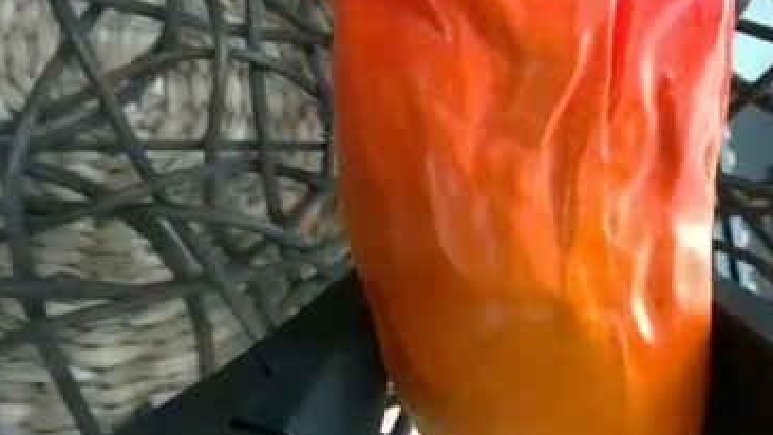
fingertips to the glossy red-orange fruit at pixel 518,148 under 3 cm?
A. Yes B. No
B.
